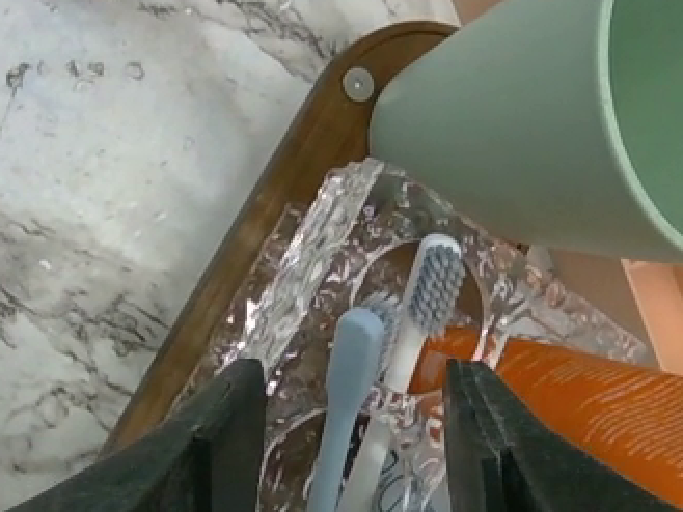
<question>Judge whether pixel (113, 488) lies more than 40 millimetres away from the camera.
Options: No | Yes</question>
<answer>Yes</answer>
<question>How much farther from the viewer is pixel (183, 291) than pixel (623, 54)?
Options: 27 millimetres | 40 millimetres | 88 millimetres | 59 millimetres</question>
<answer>40 millimetres</answer>
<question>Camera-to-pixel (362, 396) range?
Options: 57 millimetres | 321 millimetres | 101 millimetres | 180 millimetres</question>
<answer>180 millimetres</answer>
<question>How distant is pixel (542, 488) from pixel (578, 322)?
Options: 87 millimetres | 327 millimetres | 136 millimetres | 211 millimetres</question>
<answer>136 millimetres</answer>
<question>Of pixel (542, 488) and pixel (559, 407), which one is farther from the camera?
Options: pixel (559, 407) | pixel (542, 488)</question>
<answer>pixel (559, 407)</answer>
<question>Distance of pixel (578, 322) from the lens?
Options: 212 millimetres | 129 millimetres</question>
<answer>212 millimetres</answer>
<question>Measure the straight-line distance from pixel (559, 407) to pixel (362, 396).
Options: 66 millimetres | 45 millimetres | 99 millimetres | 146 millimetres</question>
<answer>45 millimetres</answer>
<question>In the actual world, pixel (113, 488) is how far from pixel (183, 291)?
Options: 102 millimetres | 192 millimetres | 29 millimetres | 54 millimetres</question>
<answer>192 millimetres</answer>
